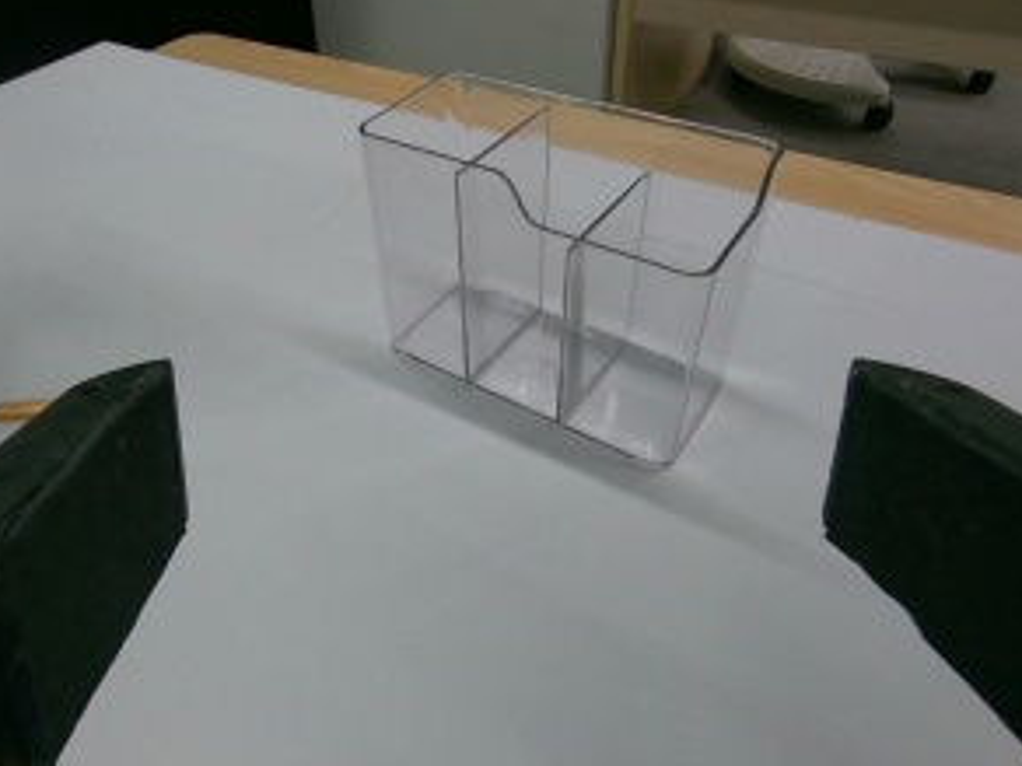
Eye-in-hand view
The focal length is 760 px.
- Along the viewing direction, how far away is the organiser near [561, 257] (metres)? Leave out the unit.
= 0.234
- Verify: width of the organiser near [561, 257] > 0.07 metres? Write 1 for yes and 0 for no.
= 1
